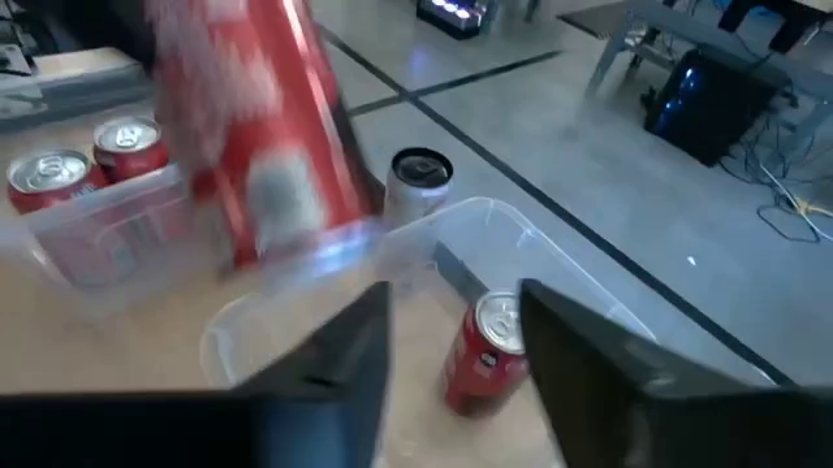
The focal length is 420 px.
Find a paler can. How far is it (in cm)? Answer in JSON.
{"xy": [421, 173], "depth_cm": 36.4}
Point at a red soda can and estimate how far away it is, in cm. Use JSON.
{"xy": [128, 150], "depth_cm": 37.2}
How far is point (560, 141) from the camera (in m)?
2.392
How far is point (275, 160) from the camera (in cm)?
13.3
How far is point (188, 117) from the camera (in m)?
0.141
